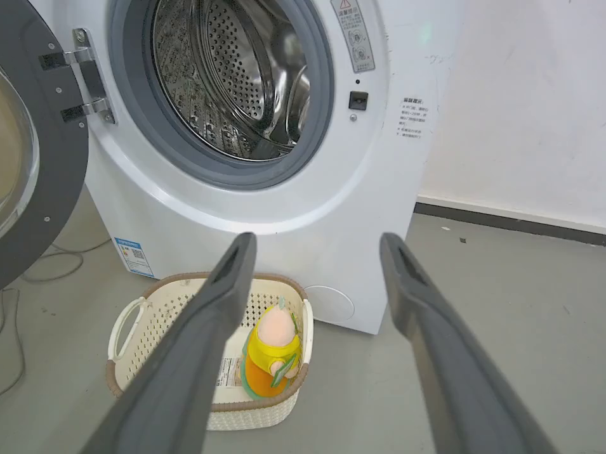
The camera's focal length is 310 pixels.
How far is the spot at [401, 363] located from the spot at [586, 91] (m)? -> About 0.763 metres, straight-line.
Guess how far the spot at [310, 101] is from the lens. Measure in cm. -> About 40.0 centimetres.
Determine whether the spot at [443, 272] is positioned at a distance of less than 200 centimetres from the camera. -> Yep
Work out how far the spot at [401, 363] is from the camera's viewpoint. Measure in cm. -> Its depth is about 61.5 centimetres.
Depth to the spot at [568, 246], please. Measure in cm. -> It's about 89.6 centimetres away.
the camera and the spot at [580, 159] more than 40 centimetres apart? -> Yep
